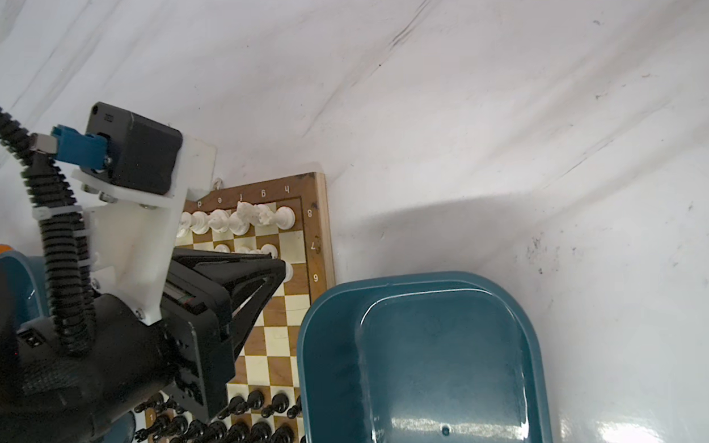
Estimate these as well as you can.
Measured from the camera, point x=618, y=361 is 22.5 cm away.
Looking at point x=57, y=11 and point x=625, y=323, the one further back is point x=57, y=11.
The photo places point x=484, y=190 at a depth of 27.1 cm.
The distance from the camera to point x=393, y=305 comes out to 30.2 cm.
